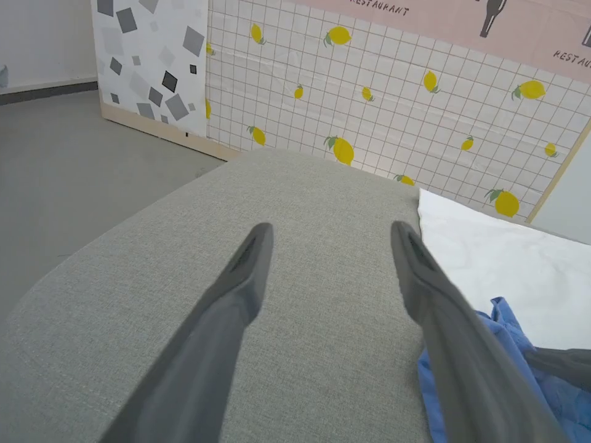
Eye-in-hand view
Question: The spot at pixel column 450, row 362 — depth in centimeters? Leave out the unit.
Answer: 6.2

Question: Let me know the depth of the spot at pixel column 133, row 320. (in centimeters) Leave out the unit.
Answer: 26.9

Question: 300 cm: is the spot at pixel column 171, row 79 farther than that from the camera? (Y/N)
Answer: N

Question: If I'm looking through this camera, how far away is the spot at pixel column 12, row 119 in centimeters? Leave out the unit.
Answer: 136.8

Question: distance from camera to the spot at pixel column 183, row 162 in centimeters? Leave out the unit.
Answer: 127.0

Question: Which has more distance from the camera: the spot at pixel column 75, row 163 or the spot at pixel column 568, row 280?
Answer: spot at pixel column 75, row 163

Question: What's the straight distance from the spot at pixel column 75, row 163 over to the spot at pixel column 450, row 362 in centimeters? Leave out the unit.
Answer: 141.3

